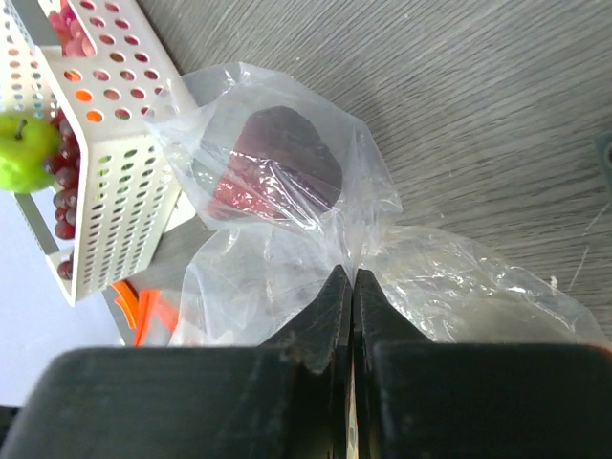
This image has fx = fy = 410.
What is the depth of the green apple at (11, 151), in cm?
41.5
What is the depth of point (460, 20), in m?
0.152
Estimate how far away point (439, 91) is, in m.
0.168
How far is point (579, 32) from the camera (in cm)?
12.9
